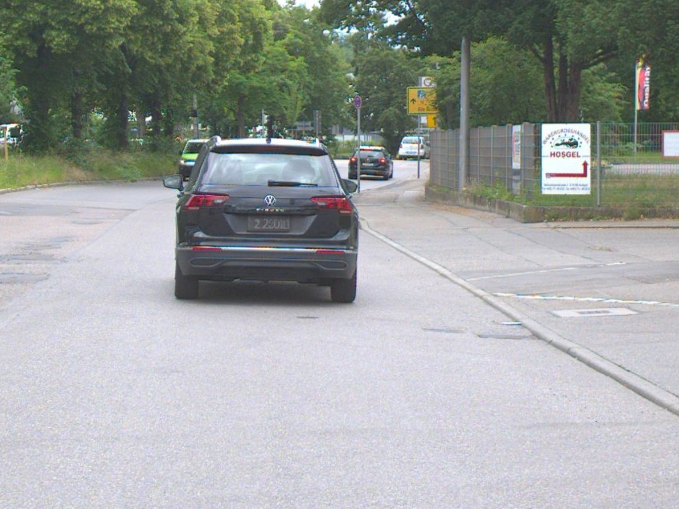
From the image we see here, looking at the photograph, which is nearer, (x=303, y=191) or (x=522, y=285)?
(x=303, y=191)

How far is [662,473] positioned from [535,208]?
31.1m

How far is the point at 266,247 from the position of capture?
21.6 metres

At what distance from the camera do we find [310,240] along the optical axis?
853 inches

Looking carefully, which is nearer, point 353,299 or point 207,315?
point 207,315

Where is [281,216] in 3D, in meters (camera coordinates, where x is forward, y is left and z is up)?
(21.57, 0.54, 0.35)

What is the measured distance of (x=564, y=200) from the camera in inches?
1638

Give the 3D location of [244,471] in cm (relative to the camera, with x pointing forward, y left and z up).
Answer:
(1091, 45, -102)

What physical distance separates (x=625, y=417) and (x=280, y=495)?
4.21 m

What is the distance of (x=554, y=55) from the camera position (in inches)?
2205

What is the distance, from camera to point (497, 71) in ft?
182

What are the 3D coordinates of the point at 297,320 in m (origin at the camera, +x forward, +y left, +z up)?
(20.22, 0.37, -0.58)

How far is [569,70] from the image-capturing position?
171ft

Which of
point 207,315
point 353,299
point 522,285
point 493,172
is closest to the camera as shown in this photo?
point 207,315

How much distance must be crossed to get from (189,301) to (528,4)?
28724 millimetres

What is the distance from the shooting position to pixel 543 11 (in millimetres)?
49287

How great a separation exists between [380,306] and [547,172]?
20.0 metres

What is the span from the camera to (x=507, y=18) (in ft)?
162

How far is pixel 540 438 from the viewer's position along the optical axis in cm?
1266

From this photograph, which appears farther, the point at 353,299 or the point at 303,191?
the point at 353,299

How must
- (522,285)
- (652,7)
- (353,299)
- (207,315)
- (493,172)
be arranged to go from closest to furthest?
(207,315) → (353,299) → (522,285) → (652,7) → (493,172)

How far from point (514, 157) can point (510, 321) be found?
26858 mm

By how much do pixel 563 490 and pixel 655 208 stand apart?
99.1 feet
